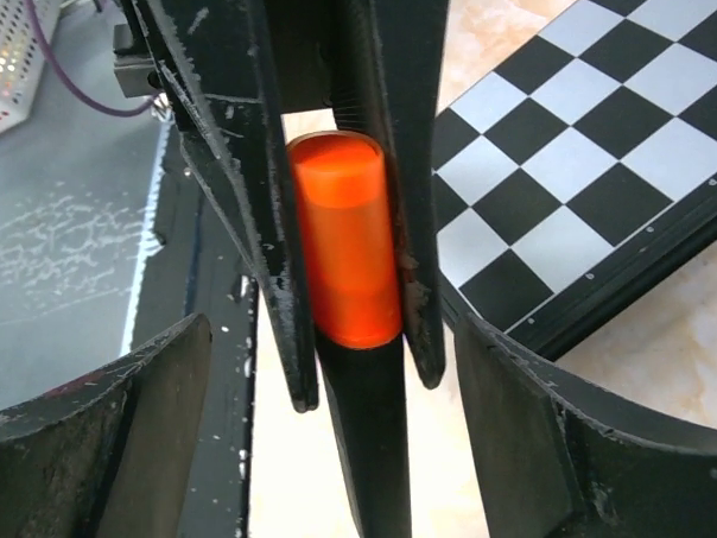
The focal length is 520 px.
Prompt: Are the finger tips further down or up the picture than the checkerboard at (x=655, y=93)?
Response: down

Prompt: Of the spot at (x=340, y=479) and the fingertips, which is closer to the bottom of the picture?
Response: the spot at (x=340, y=479)

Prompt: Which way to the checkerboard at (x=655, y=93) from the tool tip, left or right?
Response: right

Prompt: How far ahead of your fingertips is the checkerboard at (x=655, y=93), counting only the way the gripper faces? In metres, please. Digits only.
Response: 0.161

